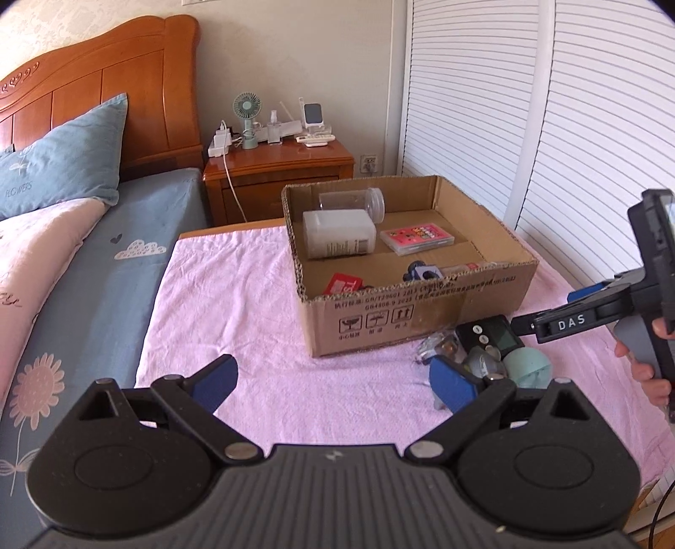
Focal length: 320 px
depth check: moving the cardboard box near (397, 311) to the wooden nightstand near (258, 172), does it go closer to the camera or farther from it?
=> farther
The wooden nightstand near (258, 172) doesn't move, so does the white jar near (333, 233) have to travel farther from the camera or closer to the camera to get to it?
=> farther
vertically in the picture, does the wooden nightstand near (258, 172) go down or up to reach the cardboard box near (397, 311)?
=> down
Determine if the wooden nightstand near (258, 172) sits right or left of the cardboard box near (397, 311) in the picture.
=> left
